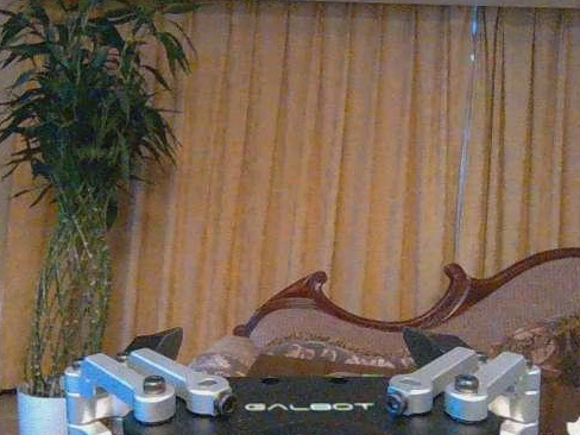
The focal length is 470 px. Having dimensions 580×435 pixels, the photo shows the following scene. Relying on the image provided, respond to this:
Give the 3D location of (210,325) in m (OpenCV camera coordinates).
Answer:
(-0.435, 0.592, 2.539)

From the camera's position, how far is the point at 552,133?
2.508m

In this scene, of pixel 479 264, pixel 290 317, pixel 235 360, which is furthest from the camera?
pixel 479 264

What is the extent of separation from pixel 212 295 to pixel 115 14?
57.27 inches

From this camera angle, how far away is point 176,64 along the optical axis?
102.26 inches

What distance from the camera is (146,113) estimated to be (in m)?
1.964

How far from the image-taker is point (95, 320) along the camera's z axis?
79.74 inches

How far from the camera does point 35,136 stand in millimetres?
1859

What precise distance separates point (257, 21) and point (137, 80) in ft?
2.641

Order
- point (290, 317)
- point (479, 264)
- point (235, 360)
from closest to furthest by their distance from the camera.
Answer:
point (235, 360) < point (290, 317) < point (479, 264)

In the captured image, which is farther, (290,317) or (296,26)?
(296,26)

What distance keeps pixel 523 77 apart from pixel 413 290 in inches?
50.22

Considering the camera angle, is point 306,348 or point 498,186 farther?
point 498,186

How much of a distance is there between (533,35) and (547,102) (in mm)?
375

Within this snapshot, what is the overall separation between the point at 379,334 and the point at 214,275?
1023 mm

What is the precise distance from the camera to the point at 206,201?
2566mm

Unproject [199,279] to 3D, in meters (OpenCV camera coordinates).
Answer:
(-0.504, 0.345, 2.560)

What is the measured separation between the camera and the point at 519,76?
2.537 meters

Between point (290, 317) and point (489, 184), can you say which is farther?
point (489, 184)

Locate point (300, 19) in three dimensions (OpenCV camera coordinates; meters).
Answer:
(0.054, -1.094, 2.604)

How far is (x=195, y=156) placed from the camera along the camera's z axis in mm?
2583

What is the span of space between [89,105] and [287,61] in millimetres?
1160

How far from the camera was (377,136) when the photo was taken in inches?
99.80
